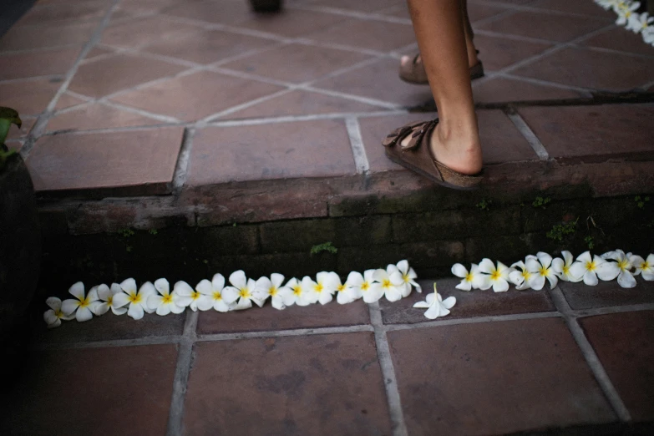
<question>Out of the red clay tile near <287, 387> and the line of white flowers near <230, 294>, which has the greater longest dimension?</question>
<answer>the line of white flowers</answer>
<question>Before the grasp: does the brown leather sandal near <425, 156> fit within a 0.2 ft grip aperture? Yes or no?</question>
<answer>no</answer>
